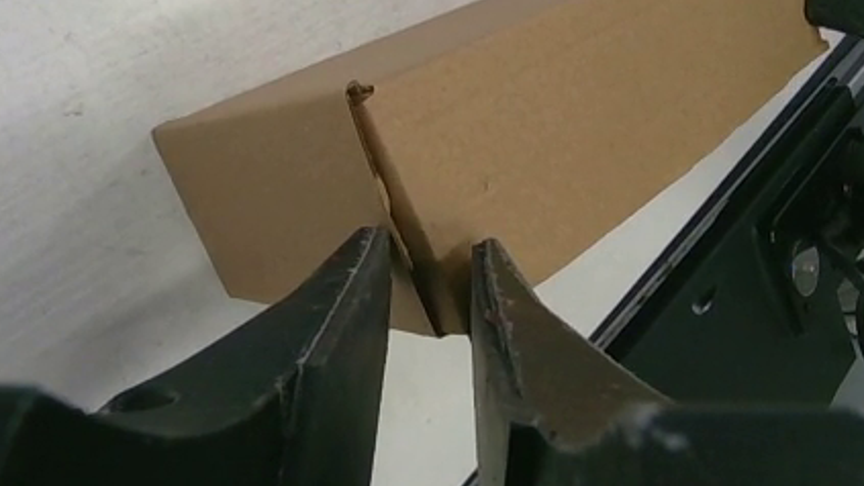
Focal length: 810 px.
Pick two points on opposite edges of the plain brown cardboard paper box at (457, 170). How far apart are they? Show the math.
Actual size ≈ 19.2 cm
Edges: (214, 265), (814, 31)
Size in pixels = √((814 - 214)² + (265 - 31)²) = 644 px
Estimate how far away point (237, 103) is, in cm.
19.8
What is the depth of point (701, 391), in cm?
36.2
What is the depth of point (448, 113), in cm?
14.8
